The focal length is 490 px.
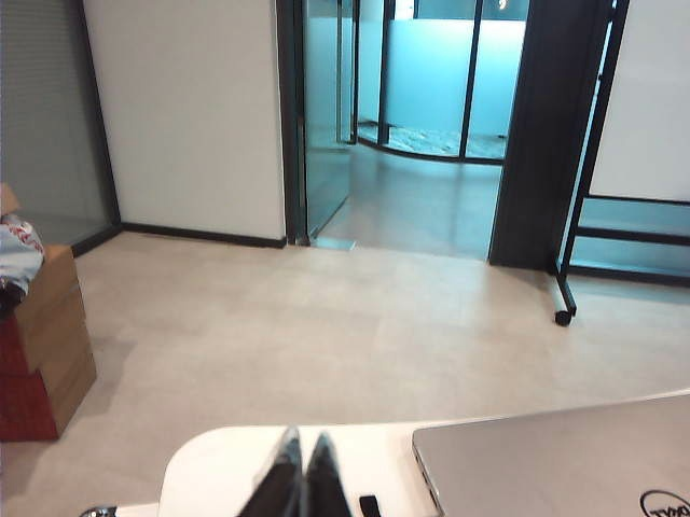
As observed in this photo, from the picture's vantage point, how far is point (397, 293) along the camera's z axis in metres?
2.195

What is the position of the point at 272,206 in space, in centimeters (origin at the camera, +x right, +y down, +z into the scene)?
(-43.0, -28.2, 256.6)

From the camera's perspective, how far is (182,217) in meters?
2.713

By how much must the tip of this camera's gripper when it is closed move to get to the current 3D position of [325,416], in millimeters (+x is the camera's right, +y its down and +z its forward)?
(-77, 427, 1361)

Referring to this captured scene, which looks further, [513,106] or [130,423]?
[513,106]

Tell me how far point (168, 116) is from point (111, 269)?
81.2cm

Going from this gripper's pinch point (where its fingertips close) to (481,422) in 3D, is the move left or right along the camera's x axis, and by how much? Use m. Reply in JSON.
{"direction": "right", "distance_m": 0.122}

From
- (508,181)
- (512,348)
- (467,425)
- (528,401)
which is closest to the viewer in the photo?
(467,425)

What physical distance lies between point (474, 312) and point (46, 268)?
152.2 centimetres

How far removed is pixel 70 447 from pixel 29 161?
1.435m

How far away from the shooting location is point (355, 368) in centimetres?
167.4

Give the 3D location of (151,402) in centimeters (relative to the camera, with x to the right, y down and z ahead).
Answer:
(-62.0, 43.6, 150.6)

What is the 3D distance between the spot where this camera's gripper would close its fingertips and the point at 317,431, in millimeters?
374

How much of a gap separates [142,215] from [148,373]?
139.7cm

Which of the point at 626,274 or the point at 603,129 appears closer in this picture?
the point at 603,129

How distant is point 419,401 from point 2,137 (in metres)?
1.977

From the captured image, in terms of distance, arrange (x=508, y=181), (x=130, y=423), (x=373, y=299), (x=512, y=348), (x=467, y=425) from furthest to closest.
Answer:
(x=508, y=181), (x=373, y=299), (x=512, y=348), (x=130, y=423), (x=467, y=425)

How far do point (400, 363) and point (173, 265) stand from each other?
1.321 metres

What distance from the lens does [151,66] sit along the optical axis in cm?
238.5

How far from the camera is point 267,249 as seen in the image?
103.73 inches

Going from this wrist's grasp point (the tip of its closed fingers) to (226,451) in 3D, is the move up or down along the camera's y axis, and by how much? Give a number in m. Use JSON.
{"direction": "down", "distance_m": 0.128}

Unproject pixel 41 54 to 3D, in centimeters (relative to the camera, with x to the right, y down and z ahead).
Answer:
(-138.1, -90.9, 216.3)

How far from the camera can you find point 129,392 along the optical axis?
1548mm

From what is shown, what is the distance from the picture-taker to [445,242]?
2.771 m

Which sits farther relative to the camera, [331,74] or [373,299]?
[331,74]

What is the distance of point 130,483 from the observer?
1.229 metres

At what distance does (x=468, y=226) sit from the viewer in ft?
9.940
